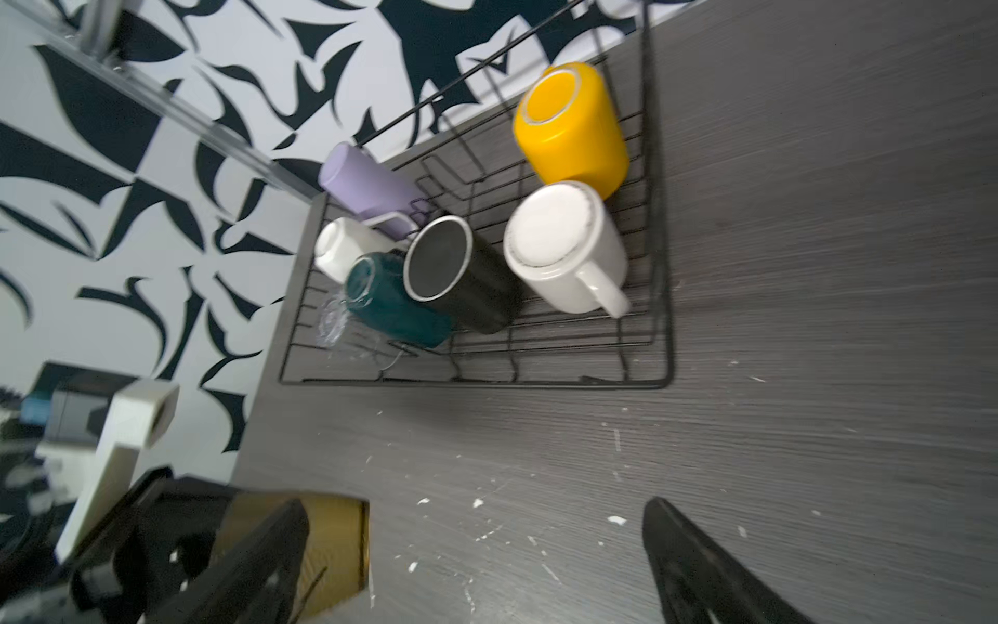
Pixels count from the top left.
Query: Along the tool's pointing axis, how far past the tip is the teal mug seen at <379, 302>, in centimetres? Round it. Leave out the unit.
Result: 25
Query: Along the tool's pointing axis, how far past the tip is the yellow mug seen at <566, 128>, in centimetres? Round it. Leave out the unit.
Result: 25
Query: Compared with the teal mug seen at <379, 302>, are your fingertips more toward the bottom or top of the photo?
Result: bottom
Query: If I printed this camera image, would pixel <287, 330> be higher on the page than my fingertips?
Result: yes
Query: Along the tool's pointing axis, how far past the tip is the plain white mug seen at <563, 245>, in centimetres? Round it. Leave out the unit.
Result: 19
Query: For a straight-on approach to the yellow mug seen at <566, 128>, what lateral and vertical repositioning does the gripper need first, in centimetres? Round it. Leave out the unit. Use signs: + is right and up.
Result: 7, 9
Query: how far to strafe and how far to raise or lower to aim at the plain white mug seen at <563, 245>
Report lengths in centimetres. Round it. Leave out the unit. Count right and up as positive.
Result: 6, 1
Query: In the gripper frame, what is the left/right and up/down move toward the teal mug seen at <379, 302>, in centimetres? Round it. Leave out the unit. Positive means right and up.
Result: -10, -5
